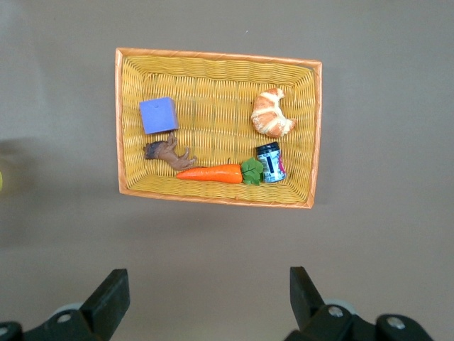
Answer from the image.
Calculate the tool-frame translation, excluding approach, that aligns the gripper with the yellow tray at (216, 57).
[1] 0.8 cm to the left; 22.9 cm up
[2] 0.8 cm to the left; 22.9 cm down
1
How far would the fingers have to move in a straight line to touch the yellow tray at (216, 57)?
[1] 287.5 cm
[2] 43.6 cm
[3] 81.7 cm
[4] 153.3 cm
2
